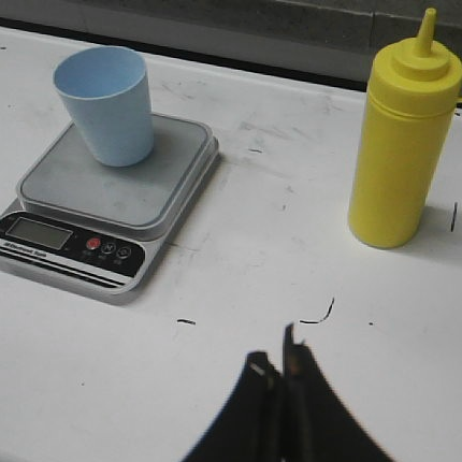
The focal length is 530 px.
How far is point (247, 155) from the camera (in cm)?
54.9
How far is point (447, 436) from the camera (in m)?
0.367
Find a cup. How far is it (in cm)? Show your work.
Location: (100, 81)
Endpoints: (74, 124), (148, 87)
Size in pixels = √((148 − 74)² + (124 − 87)²) = 83 px
Actual size ≈ 6.9 cm
Distance from the camera = focal length × actual size / size in pixels = 530 × 6.9 / 83 = 44.1 cm
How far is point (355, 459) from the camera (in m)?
0.072
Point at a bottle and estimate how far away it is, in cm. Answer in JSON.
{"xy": [416, 80], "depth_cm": 34.8}
